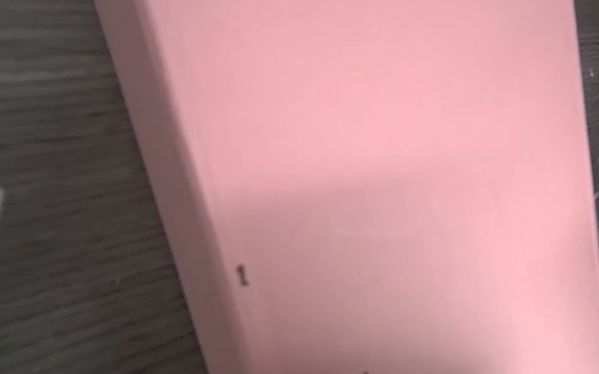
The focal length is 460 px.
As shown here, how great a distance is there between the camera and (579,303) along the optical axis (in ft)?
0.38

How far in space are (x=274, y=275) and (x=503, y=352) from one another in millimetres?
62

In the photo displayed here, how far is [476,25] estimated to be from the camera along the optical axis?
101mm

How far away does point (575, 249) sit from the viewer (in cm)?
11.4

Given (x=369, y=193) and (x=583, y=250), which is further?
(x=583, y=250)

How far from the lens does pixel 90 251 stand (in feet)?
0.36

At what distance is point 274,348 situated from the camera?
0.263ft

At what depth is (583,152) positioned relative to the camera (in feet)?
0.38

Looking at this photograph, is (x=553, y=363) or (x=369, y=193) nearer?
(x=369, y=193)

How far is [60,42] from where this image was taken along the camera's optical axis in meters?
0.11

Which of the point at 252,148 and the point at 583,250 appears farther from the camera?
the point at 583,250

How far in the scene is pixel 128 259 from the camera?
111 mm

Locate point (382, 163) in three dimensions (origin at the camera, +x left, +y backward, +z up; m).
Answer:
(-0.017, -0.090, 0.004)

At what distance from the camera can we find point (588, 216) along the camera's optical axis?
116mm

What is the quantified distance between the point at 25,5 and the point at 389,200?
78mm

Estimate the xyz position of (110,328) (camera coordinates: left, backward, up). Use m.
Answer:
(0.039, -0.109, -0.029)

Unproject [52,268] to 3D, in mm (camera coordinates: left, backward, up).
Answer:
(48, -106, -16)

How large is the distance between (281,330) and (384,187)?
3.2cm

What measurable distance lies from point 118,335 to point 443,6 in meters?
0.10

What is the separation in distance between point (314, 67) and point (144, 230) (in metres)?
0.05

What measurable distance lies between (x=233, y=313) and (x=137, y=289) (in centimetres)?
4.1
